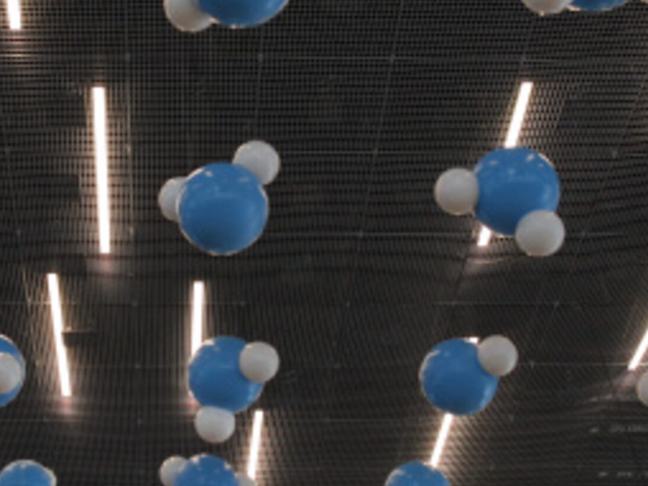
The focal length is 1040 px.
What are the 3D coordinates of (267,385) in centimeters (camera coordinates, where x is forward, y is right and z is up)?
(697, -39, -95)

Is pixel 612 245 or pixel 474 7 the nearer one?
pixel 474 7

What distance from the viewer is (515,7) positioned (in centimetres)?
517

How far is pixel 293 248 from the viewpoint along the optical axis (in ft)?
20.0

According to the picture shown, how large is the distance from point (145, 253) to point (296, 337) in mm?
1219

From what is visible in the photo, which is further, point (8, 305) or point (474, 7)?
point (8, 305)

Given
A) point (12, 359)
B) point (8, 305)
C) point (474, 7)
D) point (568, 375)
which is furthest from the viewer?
point (568, 375)

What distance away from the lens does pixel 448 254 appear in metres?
6.30

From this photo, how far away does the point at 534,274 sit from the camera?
6.53m

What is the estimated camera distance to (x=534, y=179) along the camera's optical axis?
13.0 ft

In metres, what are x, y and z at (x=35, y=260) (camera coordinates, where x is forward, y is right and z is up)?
(5.92, -1.69, -0.10)

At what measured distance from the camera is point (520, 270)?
6479 millimetres

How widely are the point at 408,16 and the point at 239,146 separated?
1.10 metres

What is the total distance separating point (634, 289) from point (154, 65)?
11.1ft

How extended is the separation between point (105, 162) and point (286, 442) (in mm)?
2878

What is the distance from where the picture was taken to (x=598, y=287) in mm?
6681

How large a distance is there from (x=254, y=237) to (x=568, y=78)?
234 centimetres

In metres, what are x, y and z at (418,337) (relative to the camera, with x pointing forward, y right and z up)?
(6.84, 0.58, -0.60)

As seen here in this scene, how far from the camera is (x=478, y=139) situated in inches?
227

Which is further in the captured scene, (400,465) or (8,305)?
(400,465)

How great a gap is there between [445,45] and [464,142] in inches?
26.0

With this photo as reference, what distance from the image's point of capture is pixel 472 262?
637 centimetres

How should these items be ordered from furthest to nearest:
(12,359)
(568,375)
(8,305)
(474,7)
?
(568,375), (8,305), (474,7), (12,359)
